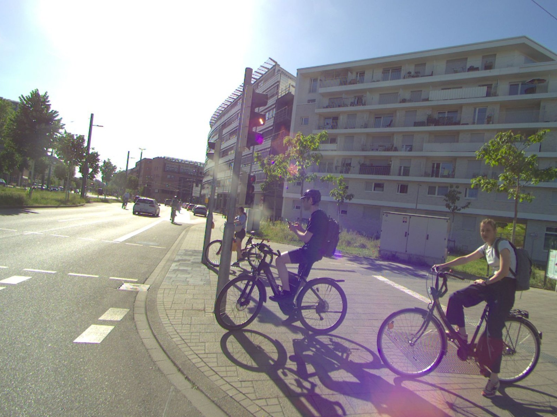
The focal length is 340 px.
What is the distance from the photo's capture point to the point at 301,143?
59.1 feet

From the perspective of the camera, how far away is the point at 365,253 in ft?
50.7

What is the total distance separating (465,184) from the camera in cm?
3527

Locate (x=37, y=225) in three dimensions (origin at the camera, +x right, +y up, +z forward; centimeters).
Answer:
(-864, -60, 1295)

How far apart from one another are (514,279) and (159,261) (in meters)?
7.98

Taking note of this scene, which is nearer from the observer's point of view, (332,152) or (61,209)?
(61,209)

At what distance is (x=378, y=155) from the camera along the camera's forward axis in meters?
40.6

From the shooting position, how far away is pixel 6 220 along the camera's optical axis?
13.0 meters

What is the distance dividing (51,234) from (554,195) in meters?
38.6

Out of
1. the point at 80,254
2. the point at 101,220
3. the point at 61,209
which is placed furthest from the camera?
the point at 61,209

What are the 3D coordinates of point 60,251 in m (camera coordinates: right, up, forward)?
(-5.24, -1.00, 8.63)

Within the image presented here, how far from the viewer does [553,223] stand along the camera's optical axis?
102ft

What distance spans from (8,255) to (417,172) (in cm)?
3792

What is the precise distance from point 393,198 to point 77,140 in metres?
33.0

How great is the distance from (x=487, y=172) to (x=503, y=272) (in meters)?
36.4

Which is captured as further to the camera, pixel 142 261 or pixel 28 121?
pixel 28 121

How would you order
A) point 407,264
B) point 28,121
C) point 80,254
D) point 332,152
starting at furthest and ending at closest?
point 332,152, point 28,121, point 407,264, point 80,254

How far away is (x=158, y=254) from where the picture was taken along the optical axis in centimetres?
1022

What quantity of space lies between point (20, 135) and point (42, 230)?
1346 cm

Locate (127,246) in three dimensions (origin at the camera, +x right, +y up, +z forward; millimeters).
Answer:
(-4602, -1140, 10845)

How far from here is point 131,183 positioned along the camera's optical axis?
76107 mm

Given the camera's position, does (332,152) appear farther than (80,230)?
Yes

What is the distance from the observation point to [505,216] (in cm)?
3286
